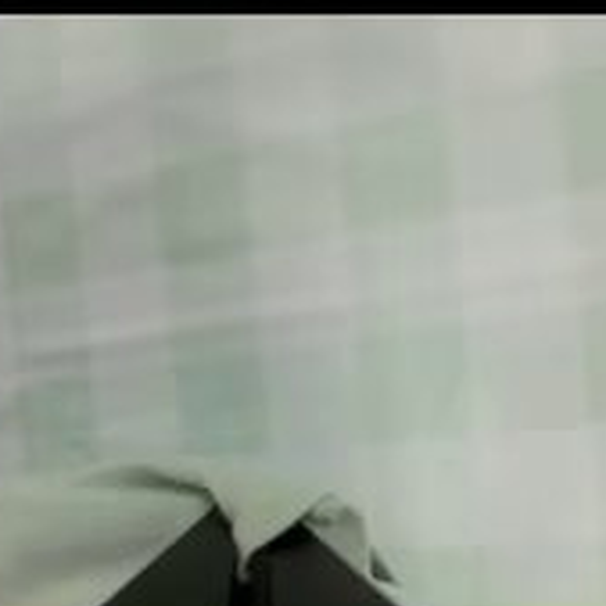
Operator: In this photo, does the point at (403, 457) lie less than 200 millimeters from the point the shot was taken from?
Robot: no
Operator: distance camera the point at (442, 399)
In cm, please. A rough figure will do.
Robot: Somewhere near 30 centimeters.
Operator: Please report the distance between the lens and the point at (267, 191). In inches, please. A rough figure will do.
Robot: About 13 inches from the camera.
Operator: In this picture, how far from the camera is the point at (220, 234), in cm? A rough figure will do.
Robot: 33 centimeters from the camera.
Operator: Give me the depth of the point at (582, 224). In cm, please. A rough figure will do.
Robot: Maybe 29 centimeters.
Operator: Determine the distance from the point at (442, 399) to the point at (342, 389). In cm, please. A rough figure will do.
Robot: 4 centimeters
